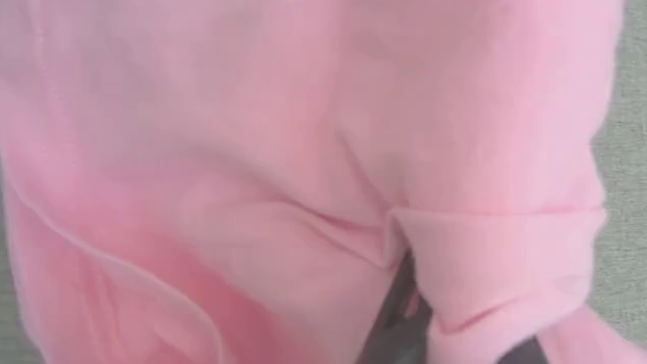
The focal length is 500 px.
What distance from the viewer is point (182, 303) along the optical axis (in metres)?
0.139

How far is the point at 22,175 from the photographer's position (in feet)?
0.492

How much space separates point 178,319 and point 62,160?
5.2 centimetres

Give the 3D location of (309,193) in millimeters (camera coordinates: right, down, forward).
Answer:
(-3, 3, 120)

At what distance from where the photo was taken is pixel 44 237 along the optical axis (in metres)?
0.151

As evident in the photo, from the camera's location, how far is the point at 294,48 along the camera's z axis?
0.408 ft

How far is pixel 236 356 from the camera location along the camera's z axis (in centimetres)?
13.6

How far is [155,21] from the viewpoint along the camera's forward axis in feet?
0.465

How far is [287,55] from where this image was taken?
0.410 feet

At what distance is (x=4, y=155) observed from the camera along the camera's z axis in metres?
0.151

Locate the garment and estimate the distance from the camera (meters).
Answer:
[290, 145], 0.123 meters

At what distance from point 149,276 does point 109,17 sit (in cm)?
6.8

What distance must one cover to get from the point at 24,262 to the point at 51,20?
65 millimetres

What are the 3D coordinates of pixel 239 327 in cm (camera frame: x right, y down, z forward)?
(-2.1, 3.8, 13.6)

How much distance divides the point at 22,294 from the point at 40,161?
3.7cm

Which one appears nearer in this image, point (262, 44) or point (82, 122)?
point (262, 44)
